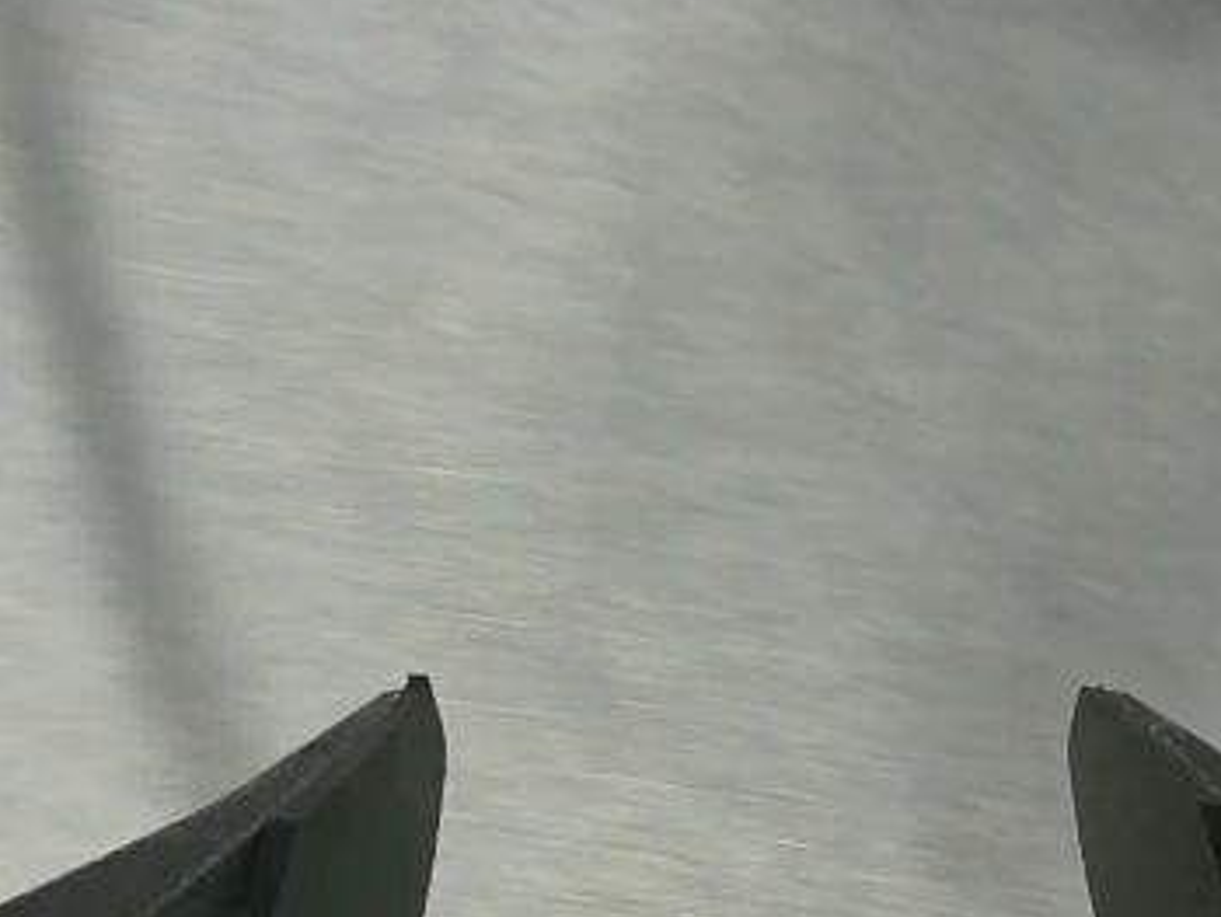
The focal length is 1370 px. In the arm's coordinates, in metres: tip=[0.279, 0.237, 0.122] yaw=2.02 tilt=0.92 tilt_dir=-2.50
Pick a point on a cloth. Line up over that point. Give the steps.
Cloth: pixel (772, 242)
Going straight down, the gripper lands at: (897, 662)
Error right in the image ≈ -0.023 m
Error up in the image ≈ 0.079 m
Image right, in the arm's axes = (cos(yaw), sin(yaw)) = (cos(2.02), sin(2.02)) = (-0.434, 0.901)
Image up, in the arm's axes = (-sin(yaw), cos(yaw)) = (-0.901, -0.434)
Move = error right × image right + error up × image up = -0.023 × (-0.434, 0.901) + 0.079 × (-0.901, -0.434) = (-0.061, -0.055) m
Goal = tip + move = (0.279, 0.237) + (-0.061, -0.055) = (0.218, 0.182) m
Distance to move = √((-0.061)² + (-0.055)²) = 0.082 m
Lined up before moving (within 0.02 m)? 0.082 ≥ 0.02, so no
